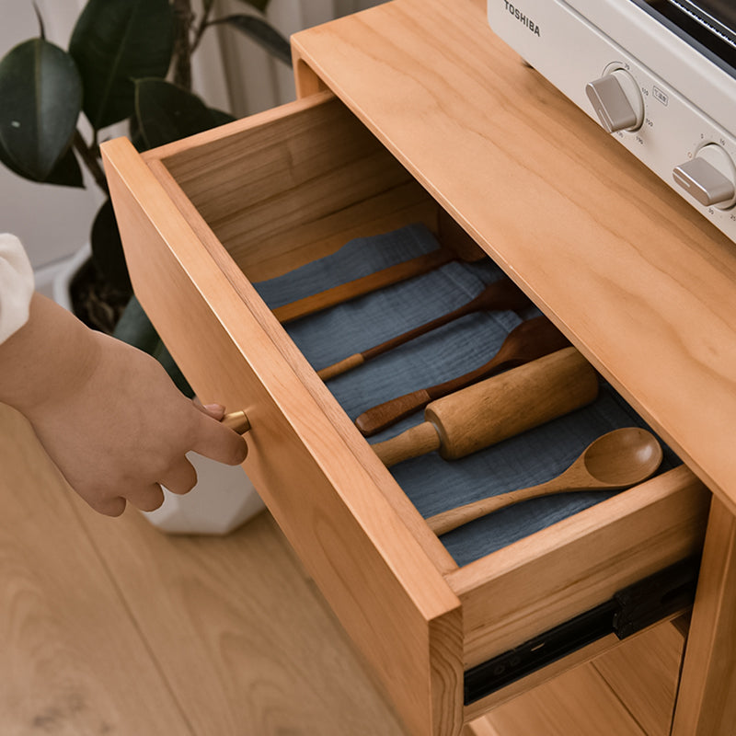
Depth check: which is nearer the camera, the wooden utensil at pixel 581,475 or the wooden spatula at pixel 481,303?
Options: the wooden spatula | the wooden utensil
the wooden utensil
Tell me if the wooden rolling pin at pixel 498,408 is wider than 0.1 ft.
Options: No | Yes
Yes
